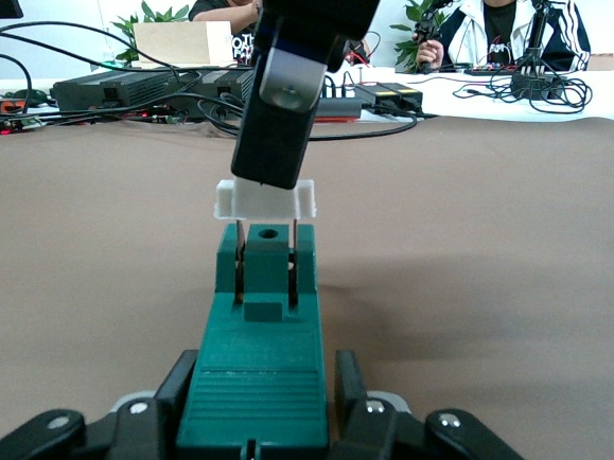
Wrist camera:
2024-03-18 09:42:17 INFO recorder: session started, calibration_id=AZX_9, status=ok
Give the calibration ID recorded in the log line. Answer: AZX_9
whether the spot at pixel (154, 332) is farther from the viewer than the spot at pixel (240, 209) Answer: yes
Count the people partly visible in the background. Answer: Two people are partly visible.
Is the spot at pixel (144, 263) nearer than 500 millimeters to the camera or not? Answer: yes
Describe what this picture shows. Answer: A gripper holds a green plastic part with a white piece at its end, touching a black device above a brown surface, with electronics, cables and people at a white table behind.
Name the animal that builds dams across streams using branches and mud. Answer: The beaver
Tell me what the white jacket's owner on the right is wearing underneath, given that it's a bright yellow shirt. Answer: The shirt under the white jacket is black, not bright yellow.
Need to know the nearer one: the spot at pixel (1, 199) or the point @ (255, 369). Tell me briefly. Answer: Going with the point @ (255, 369).
